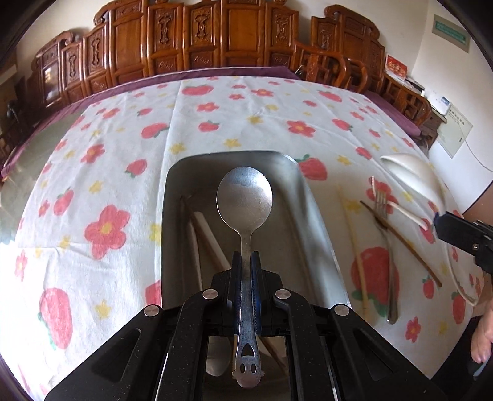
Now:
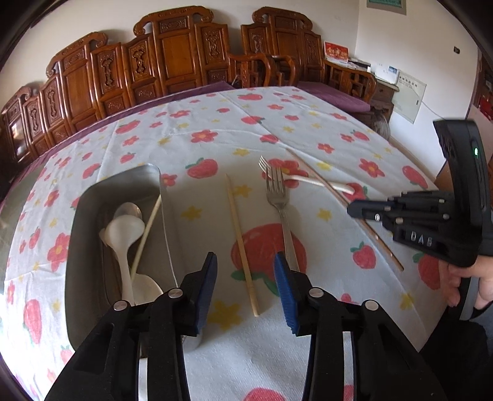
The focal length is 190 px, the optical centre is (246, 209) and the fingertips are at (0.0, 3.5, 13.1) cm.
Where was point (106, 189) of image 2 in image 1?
[207, 166]
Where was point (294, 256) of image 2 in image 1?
[394, 282]
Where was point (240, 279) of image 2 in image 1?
[358, 298]
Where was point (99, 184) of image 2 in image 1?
[200, 157]
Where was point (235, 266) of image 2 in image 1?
[354, 285]
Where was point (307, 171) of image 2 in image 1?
[397, 198]
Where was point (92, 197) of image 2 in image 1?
[183, 172]
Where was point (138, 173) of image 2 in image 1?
[261, 158]
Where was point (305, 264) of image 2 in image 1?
[398, 290]
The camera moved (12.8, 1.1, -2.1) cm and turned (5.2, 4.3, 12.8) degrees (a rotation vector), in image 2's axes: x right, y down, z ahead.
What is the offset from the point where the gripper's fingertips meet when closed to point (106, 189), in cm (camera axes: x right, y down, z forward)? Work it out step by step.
Match in image 1: (207, 166)
Lens distortion: too large to triangulate
Estimated depth ~ 20.2 cm
Right of the camera ~ -18.7 cm
Down from the camera ~ -2.7 cm
From the fingertips = (right, down, depth) - fingertips = (-18.7, -2.7, 20.2) - (0.0, 3.5, 13.1) = (-18.7, -6.2, 7.1) cm
Would closing now pinch that exact spot? no
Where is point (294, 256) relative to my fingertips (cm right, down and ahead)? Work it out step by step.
Match in image 1: (394, 282)
Lens distortion: too large to triangulate
Estimated depth ~ 18.9 cm
Right of the camera ~ 5.0 cm
Down from the camera ~ 4.9 cm
From the fingertips = (right, down, depth) - fingertips = (5.0, 4.9, 18.9) - (0.0, 3.5, 13.1) = (5.0, 1.4, 5.8) cm
Would closing now pinch that exact spot? no
